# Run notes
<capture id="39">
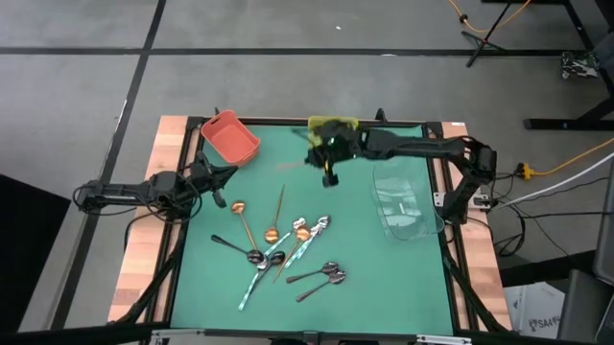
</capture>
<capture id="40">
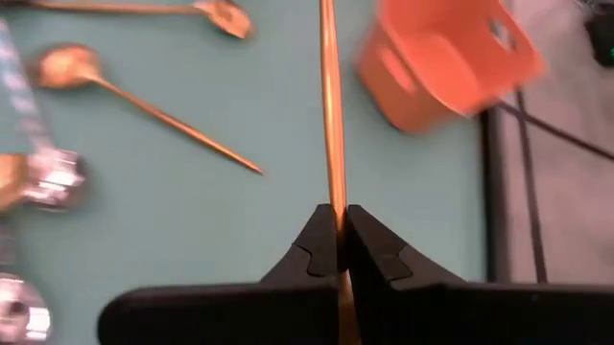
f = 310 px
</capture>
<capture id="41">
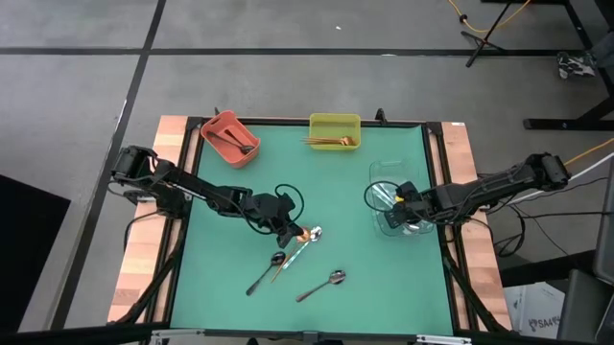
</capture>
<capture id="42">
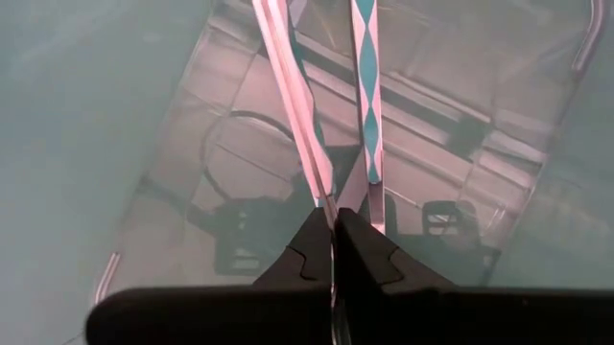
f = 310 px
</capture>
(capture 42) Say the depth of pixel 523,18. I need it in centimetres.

Around 12.4 centimeters.

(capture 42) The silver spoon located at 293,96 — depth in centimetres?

Somewhere near 13.5 centimeters.

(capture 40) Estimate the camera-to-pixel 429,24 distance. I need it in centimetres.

That's 41.1 centimeters.

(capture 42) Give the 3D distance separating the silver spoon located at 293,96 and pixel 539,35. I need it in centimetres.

About 10.1 centimeters, straight-line.

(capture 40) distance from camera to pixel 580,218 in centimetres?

The depth is 163.8 centimeters.

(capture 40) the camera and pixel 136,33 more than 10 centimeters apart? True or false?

true

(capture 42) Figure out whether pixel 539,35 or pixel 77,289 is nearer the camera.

Pixel 539,35 is nearer.

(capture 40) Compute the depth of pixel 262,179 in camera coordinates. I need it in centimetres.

It's about 28.3 centimeters away.

